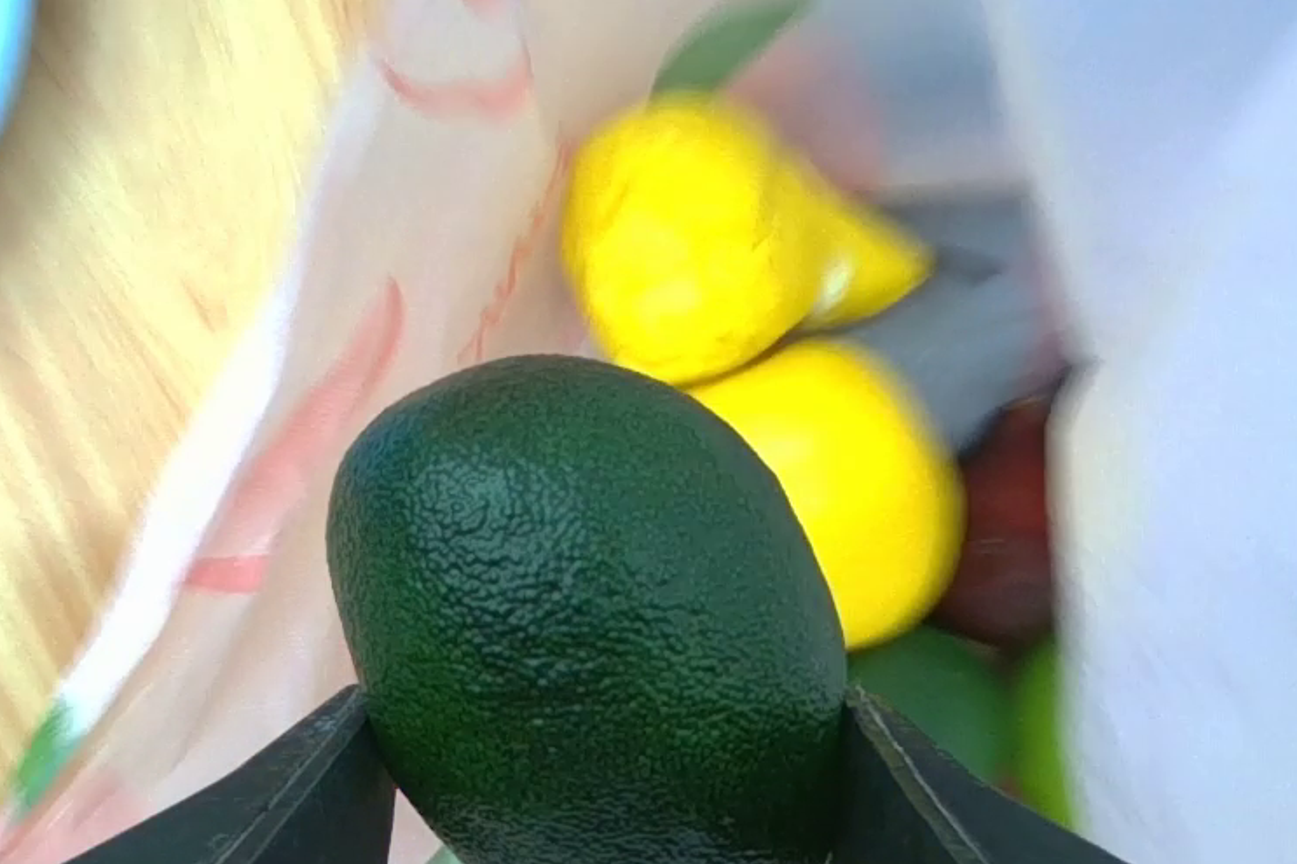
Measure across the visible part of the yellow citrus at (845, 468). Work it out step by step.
True size ≈ 7.3 cm
Opposite edges: (774, 355), (932, 606)
Size in pixels = sqrt((932 - 774)^2 + (606 - 355)^2) = 297 px
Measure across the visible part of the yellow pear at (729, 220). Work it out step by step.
True size ≈ 6.2 cm
Opposite edges: (676, 92), (779, 340)
Size in pixels = sqrt((779 - 676)^2 + (340 - 92)^2) = 269 px
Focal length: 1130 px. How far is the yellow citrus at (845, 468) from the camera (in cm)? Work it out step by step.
Depth = focal length * true size / size in pixels = 1130 * 7.3 / 297 = 27.8 cm
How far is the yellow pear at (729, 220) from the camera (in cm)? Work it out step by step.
Depth = focal length * true size / size in pixels = 1130 * 6.2 / 269 = 26.0 cm
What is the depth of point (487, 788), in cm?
12.1
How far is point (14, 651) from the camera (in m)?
0.28
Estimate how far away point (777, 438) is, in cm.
25.3
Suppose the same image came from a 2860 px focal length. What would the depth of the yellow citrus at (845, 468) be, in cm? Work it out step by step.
Depth = focal length * true size / size in pixels = 2860 * 7.3 / 297 = 70.3 cm
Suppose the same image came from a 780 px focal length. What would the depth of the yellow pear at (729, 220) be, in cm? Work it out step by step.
Depth = focal length * true size / size in pixels = 780 * 6.2 / 269 = 18.0 cm
